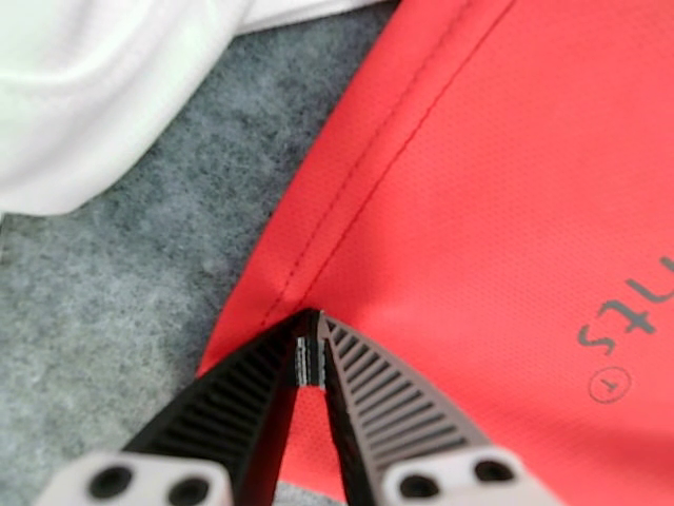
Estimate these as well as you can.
Depth of the point at (625,250) from the viewer?
[A] 125 mm
[B] 185 mm
A
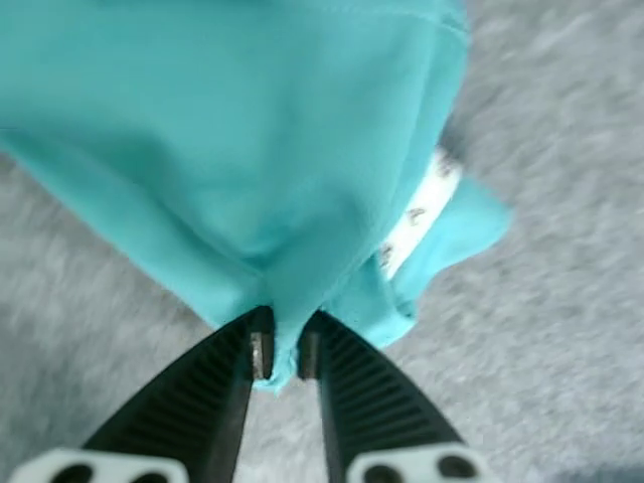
Depth of the point at (141,130) from the viewer?
[A] 235 mm
[B] 65 mm
[C] 124 mm
C
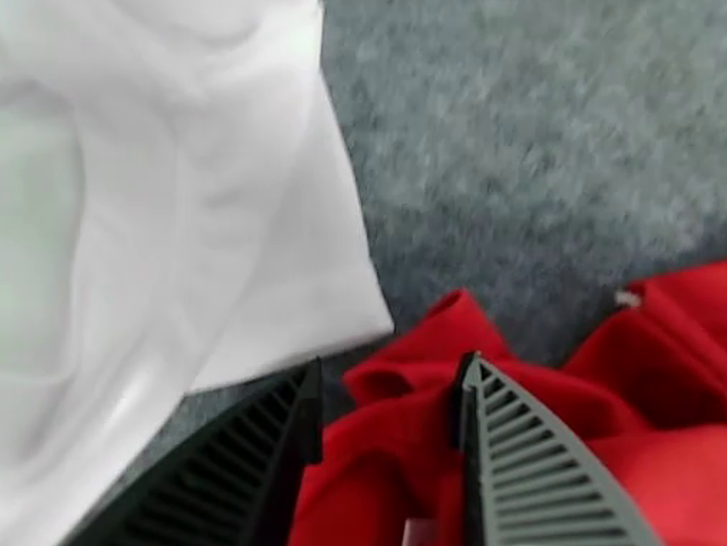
Depth of the point at (486,486) from the viewer?
[A] 90 mm
[B] 42 mm
A
